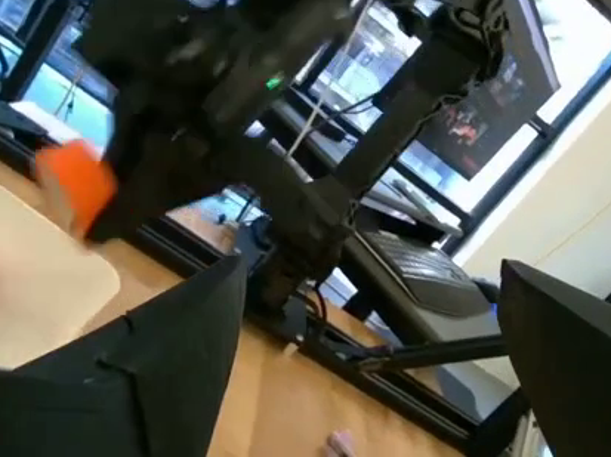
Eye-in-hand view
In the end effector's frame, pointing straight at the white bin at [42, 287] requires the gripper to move down.
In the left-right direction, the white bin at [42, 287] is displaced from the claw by 21.5 cm left.
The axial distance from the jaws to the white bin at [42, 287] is 20.3 cm.
